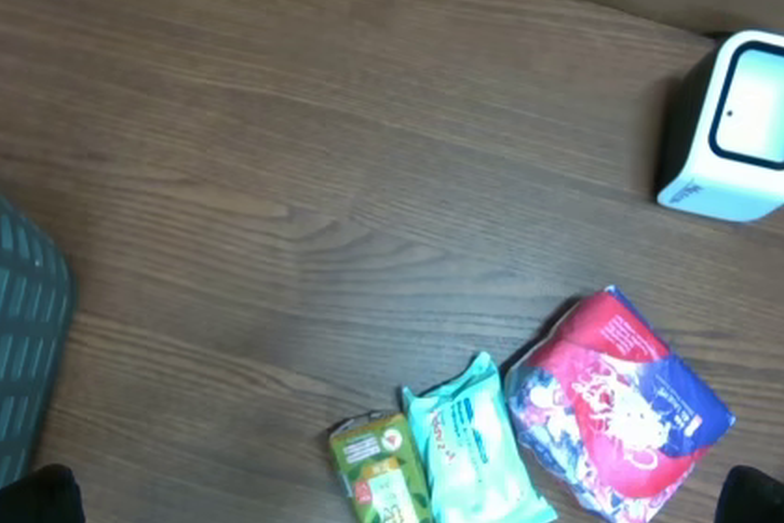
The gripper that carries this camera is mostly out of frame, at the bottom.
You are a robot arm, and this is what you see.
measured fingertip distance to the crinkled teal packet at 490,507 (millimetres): 366
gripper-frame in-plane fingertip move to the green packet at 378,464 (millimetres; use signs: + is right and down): [-6, 217]
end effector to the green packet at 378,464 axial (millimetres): 245
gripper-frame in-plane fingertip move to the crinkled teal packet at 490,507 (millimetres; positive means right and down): [73, 259]
